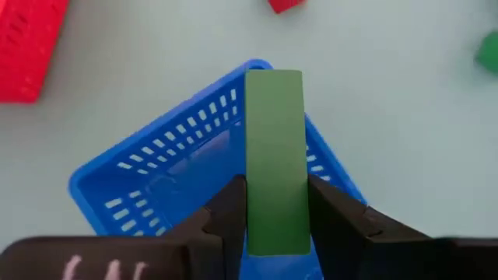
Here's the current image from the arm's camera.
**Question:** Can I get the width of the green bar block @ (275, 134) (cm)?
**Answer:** 2.3

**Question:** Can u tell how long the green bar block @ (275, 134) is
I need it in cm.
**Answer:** 7.2

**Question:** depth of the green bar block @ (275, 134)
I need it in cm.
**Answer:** 9.9

